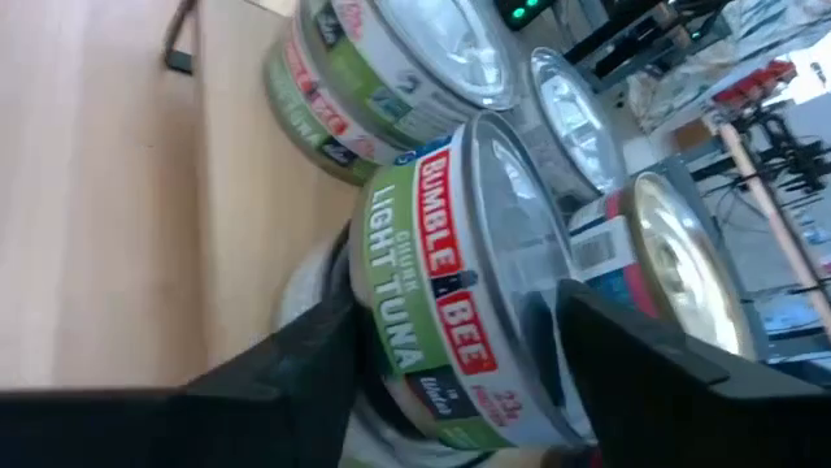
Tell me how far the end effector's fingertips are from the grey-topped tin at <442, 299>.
The straight-line distance between the gripper tips and the grey-topped tin at <442, 299> is 27 millimeters.
